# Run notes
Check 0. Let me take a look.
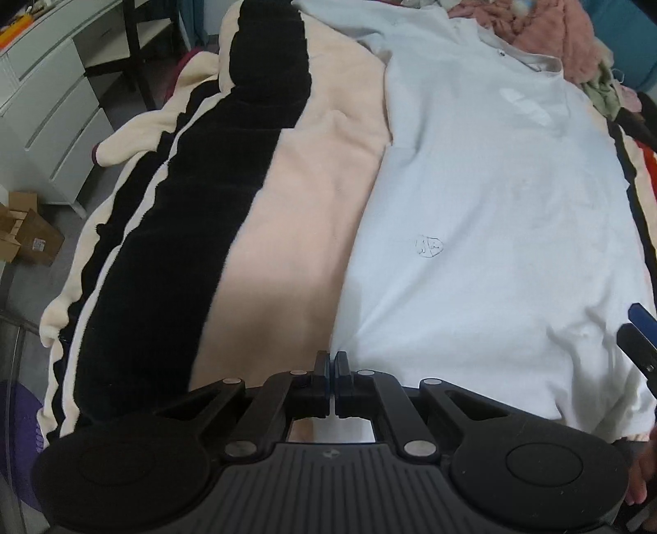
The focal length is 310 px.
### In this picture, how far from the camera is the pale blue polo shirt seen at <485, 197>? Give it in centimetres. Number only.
27

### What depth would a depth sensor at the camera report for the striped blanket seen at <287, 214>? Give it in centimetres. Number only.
22

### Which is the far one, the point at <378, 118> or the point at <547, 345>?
point at <378, 118>

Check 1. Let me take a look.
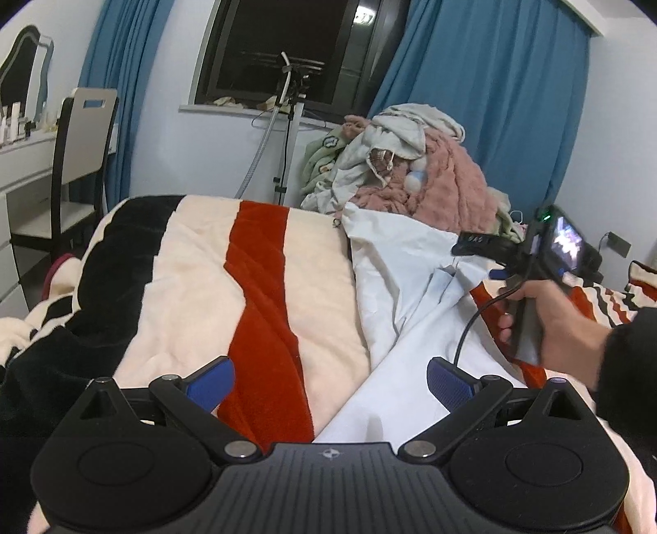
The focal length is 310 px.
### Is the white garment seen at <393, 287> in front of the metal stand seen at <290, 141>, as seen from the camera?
yes

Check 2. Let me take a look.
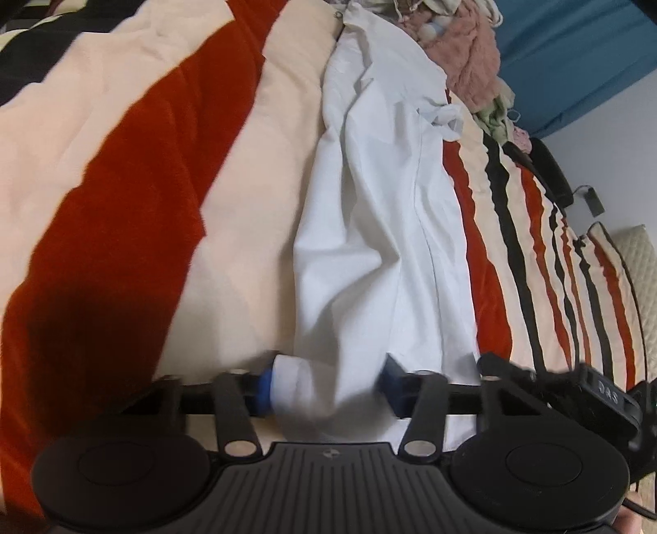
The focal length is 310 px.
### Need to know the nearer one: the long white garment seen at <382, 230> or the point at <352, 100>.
long white garment seen at <382, 230>

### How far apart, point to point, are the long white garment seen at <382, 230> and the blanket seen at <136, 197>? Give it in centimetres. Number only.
15

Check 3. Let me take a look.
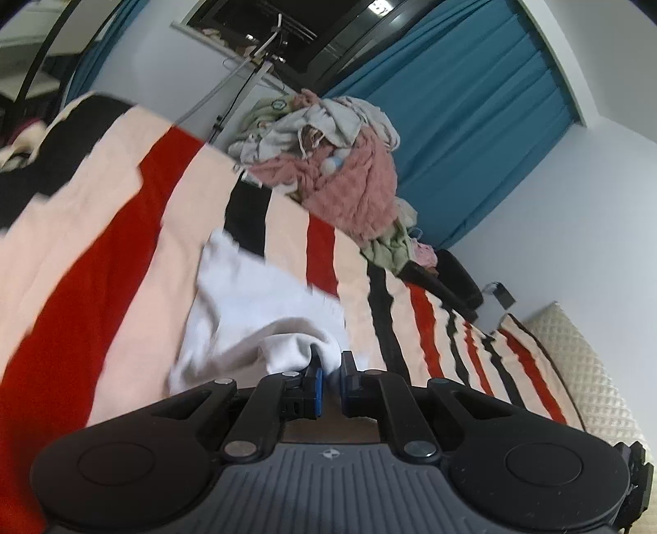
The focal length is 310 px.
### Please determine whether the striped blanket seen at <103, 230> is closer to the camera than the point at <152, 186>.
yes

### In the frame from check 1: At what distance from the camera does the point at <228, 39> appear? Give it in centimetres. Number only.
123

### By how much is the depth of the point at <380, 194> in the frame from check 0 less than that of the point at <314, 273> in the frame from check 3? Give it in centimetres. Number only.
39

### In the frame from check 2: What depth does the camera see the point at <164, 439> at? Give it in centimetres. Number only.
6

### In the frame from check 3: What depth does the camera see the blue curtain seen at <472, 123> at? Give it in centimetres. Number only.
165

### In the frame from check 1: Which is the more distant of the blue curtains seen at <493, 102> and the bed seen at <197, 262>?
blue curtains

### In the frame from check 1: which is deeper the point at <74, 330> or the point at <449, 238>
point at <449, 238>

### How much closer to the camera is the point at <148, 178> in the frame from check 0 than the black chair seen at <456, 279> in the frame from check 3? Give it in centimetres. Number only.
171

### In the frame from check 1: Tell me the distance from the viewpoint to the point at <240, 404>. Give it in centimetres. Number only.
21

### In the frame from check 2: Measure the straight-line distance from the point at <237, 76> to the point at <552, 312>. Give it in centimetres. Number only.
69

